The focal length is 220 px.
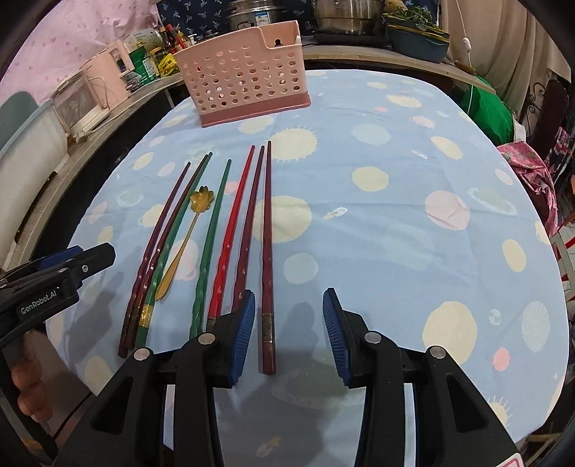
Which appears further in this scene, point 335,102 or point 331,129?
point 335,102

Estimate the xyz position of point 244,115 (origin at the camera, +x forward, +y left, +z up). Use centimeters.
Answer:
(30.8, 7.0, 19.9)

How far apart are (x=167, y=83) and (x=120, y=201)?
19.56 inches

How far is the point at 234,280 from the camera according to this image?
0.162 metres

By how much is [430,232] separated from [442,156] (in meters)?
0.122

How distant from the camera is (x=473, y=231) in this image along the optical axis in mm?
148

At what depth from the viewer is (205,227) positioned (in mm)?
197

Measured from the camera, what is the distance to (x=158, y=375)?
0.061m

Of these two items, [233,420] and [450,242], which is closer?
[233,420]

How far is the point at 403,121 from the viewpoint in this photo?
0.816 ft

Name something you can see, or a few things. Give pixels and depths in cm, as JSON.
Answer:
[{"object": "dark red chopstick", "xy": [267, 251], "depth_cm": 17.1}]

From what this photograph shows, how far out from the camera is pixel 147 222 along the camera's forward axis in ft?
0.710

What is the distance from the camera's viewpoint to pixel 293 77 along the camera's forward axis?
0.263 m

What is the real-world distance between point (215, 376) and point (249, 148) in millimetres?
249

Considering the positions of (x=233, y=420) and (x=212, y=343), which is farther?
(x=233, y=420)

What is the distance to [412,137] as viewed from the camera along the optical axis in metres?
0.224

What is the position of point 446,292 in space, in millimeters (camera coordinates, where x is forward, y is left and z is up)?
(128, -113, -37)

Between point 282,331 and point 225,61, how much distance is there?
0.337 meters
